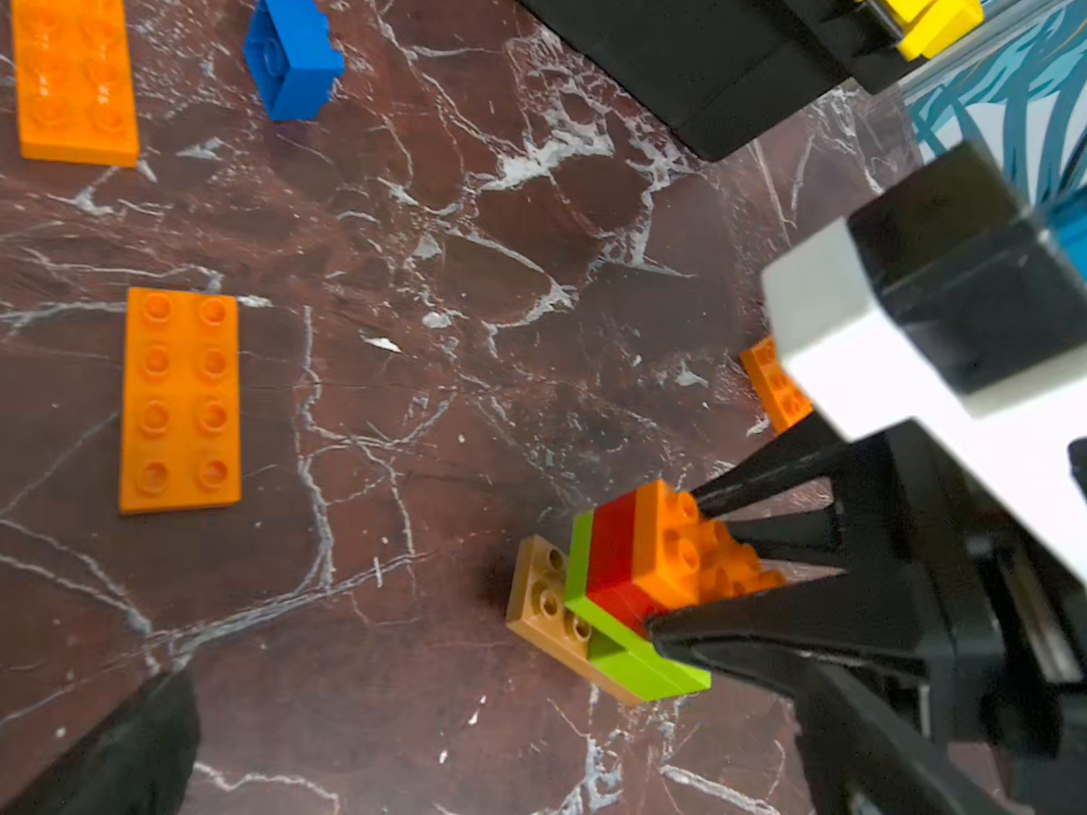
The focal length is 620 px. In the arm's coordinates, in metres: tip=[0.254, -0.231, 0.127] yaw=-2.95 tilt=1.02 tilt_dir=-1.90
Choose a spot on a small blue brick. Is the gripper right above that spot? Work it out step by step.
Small blue brick: pixel (296, 63)
Spot straight below the gripper: (237, 649)
Error right in the image ≈ -0.014 m (measured in the arm's xy plane; from this camera angle, the point appears right of the landing spot)
Error up in the image ≈ 0.174 m
Image right, in the arm's axes = (cos(yaw), sin(yaw)) = (cos(-2.95), sin(-2.95)) = (-0.982, -0.190)
Image up, in the arm's axes = (-sin(yaw), cos(yaw)) = (0.190, -0.982)
Move = error right × image right + error up × image up = -0.014 × (-0.982, -0.190) + 0.174 × (0.190, -0.982) = (0.047, -0.168) m
Goal = tip + move = (0.254, -0.231) + (0.047, -0.168) = (0.301, -0.399) m
Length of the move = √(0.047² + (-0.168)²) = 0.174 m
Lined up (within 0.02 m)? 0.174 ≥ 0.02, so no
